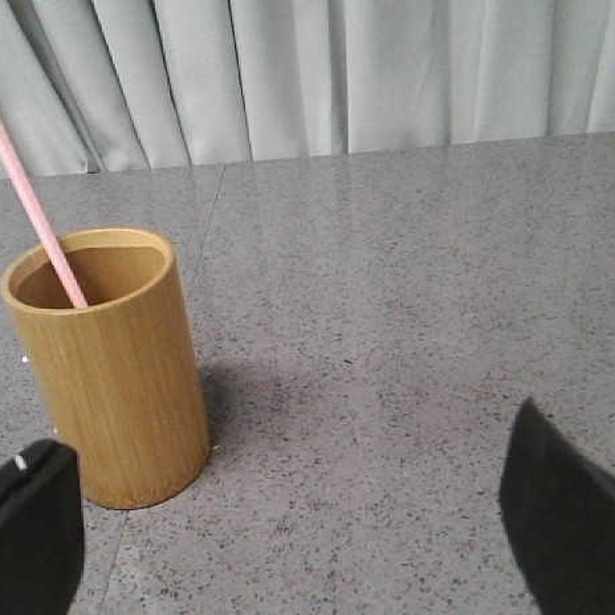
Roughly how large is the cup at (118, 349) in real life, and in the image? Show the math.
Real size ≈ 14.9 cm
Edge pixels: (72, 233), (175, 492)
Size in the image = √((175 - 72)² + (492 - 233)²) = 279 px
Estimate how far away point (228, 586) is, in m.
0.311
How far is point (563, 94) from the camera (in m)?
0.697
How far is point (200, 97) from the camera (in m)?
0.704
